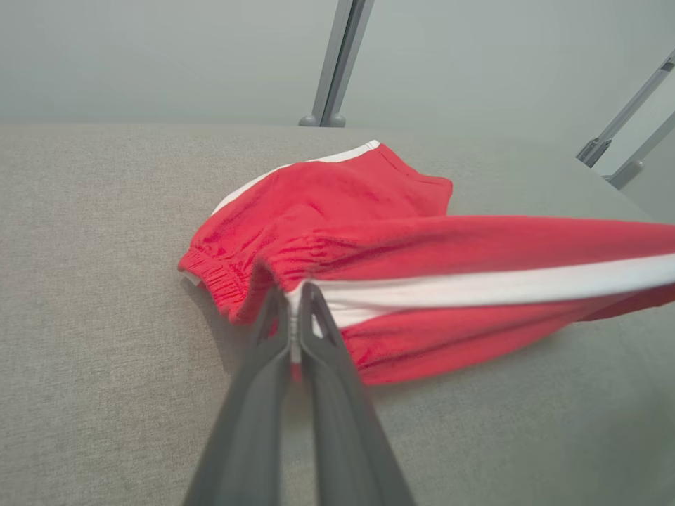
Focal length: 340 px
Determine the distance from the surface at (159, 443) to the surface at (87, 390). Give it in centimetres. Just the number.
5.4
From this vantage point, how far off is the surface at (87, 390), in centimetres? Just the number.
18.4
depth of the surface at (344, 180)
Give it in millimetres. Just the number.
360
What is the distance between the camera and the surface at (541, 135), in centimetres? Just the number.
112.6
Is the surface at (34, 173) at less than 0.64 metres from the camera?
Yes
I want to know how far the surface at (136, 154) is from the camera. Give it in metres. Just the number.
0.339
